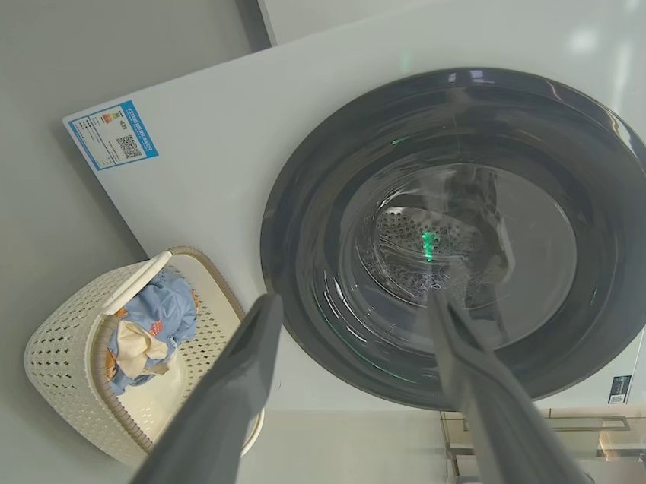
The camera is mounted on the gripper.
the point at [314, 428] distance to camera: 115 cm
camera distance difference the point at [84, 346] vs the point at [505, 450]: 30 cm
viewer distance to the point at [622, 449]: 329 cm
sensor-to-point at [633, 355] distance: 50 cm
the point at [307, 286] camera range: 52 cm
the point at [4, 289] depth estimate: 42 cm
range the point at [84, 346] to the point at [4, 289]: 14 cm
